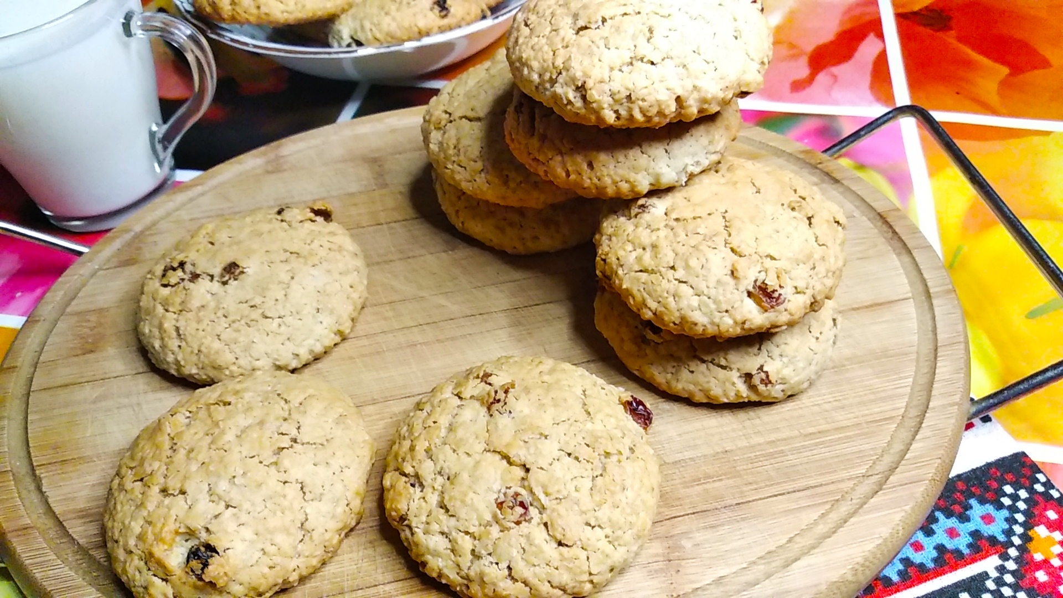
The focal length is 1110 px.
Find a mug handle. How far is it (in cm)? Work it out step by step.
Location: (198, 69)
Opposite edges: (165, 167), (169, 15)
Size in the image = √((169 − 165)² + (167 − 15)²) = 152 px
True size ≈ 6.0 cm
Distance = focal length × true size ÷ size in the image = 1110 × 6.0 ÷ 152 = 43.8 cm
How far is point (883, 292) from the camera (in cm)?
38.5
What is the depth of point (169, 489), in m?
0.317
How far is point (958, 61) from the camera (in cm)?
54.4
